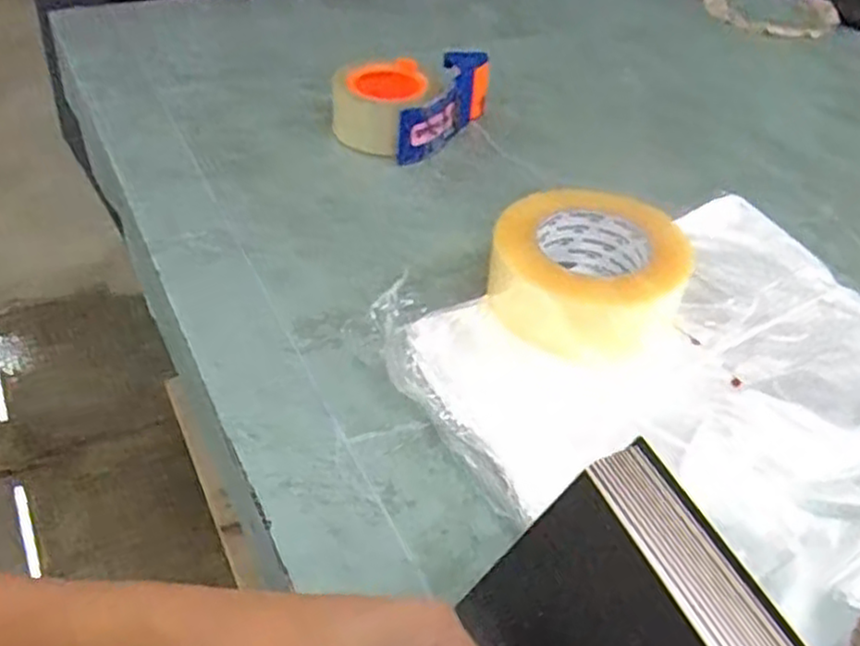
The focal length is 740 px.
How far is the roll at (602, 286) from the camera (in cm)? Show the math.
Opposite edges: (488, 272), (692, 272)
Physical size ≈ 14.2 cm
Size in the image = 692 − 488 = 204 px
Depth = focal length × physical size / size in the image = 740 × 14.2 / 204 = 51.5 cm
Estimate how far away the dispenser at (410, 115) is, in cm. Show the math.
Opposite edges: (332, 120), (486, 99)
Physical size ≈ 15.2 cm
Size in the image = √((486 − 332)² + (120 − 99)²) = 155 px
Depth = focal length × physical size / size in the image = 740 × 15.2 / 155 = 72.6 cm
